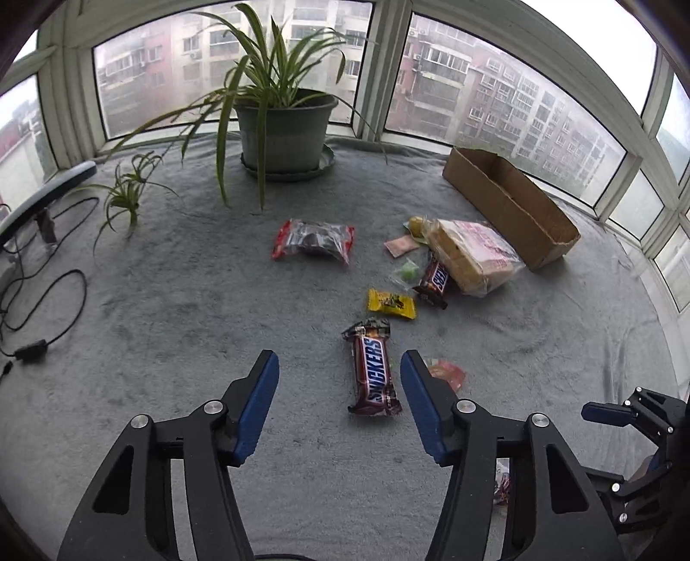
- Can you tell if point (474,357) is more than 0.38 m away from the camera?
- no
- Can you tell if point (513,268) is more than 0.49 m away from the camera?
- no
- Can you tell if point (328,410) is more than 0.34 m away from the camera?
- no
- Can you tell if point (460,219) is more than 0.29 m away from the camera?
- yes
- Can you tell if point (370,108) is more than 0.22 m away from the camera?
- yes
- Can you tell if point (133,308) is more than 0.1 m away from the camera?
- yes
